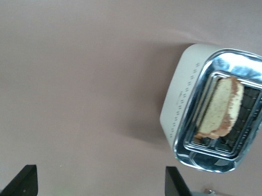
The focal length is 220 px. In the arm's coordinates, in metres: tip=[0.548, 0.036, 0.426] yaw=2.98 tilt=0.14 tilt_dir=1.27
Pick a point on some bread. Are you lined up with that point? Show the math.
Bread: at (220, 106)
Going straight down, the gripper lands at: (115, 74)
Offset right in the image ≈ 0.180 m
Offset up in the image ≈ -0.017 m
Image right, in the arm's axes = (cos(yaw), sin(yaw)) = (cos(2.98), sin(2.98)) = (-0.987, 0.161)
Image up, in the arm's axes = (-sin(yaw), cos(yaw)) = (-0.161, -0.987)
Move = offset right × image right + offset up × image up = 0.180 × (-0.987, 0.161) + (-0.017) × (-0.161, -0.987) = (-0.175, 0.046) m
Goal = tip + move = (0.548, 0.036) + (-0.175, 0.046) = (0.373, 0.082) m
Distance to move = √((-0.175)² + 0.046²) = 0.181 m
Lined up (within 0.02 m)? 0.181 ≥ 0.02, so no
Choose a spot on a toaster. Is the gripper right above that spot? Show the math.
Toaster: at (184, 97)
Going straight down, the gripper lands at: (115, 74)
Offset right in the image ≈ 0.142 m
Offset up in the image ≈ -0.024 m
Image right, in the arm's axes = (cos(yaw), sin(yaw)) = (cos(2.98), sin(2.98)) = (-0.987, 0.161)
Image up, in the arm's axes = (-sin(yaw), cos(yaw)) = (-0.161, -0.987)
Move = offset right × image right + offset up × image up = 0.142 × (-0.987, 0.161) + (-0.024) × (-0.161, -0.987) = (-0.136, 0.047) m
Goal = tip + move = (0.548, 0.036) + (-0.136, 0.047) = (0.412, 0.083) m
Distance to move = √((-0.136)² + 0.047²) = 0.144 m
Lined up (within 0.02 m)? 0.144 ≥ 0.02, so no
